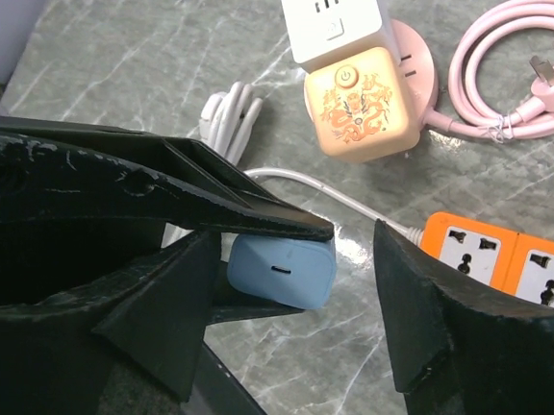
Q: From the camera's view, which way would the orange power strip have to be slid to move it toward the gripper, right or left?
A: Left
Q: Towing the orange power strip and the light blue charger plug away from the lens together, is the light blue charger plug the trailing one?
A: Yes
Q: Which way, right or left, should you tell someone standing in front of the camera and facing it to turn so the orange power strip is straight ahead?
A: Left
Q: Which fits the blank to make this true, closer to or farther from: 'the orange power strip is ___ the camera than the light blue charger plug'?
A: Farther from
